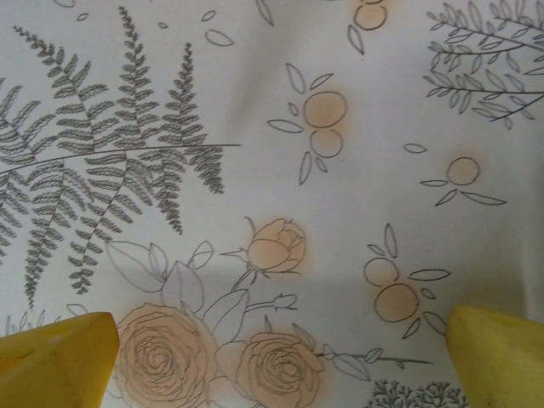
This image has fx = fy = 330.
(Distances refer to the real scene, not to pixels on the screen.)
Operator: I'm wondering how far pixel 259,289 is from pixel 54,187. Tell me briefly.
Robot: roughly 83 mm
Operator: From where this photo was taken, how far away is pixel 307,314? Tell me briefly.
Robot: Approximately 103 mm.
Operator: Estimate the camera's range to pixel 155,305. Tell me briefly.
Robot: 113 mm, roughly.
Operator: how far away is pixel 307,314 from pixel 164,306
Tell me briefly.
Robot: Straight line: 49 mm.
